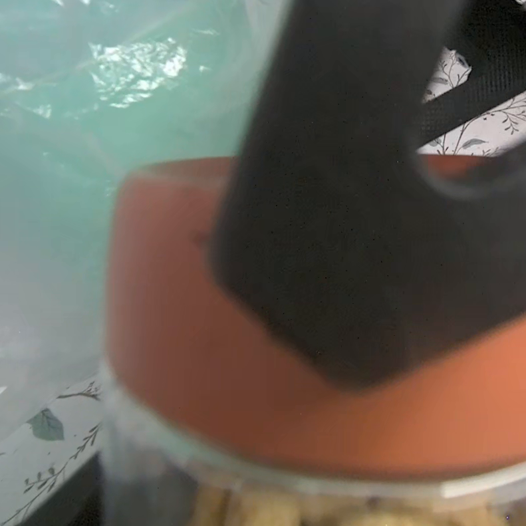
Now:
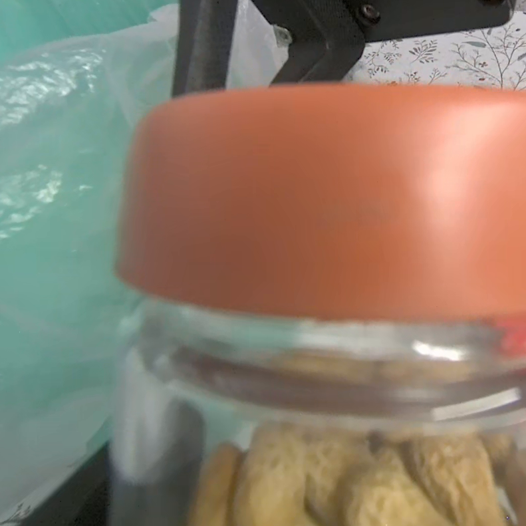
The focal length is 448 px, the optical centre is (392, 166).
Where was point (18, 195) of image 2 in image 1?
[148, 64]
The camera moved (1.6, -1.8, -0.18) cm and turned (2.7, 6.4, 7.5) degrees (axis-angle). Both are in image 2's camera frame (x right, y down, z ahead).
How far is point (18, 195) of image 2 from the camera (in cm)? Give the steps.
Match in image 1: (148, 64)
Lens distortion: small, but non-square pixels can throw off triangulation
Depth by eye: about 12.1 cm
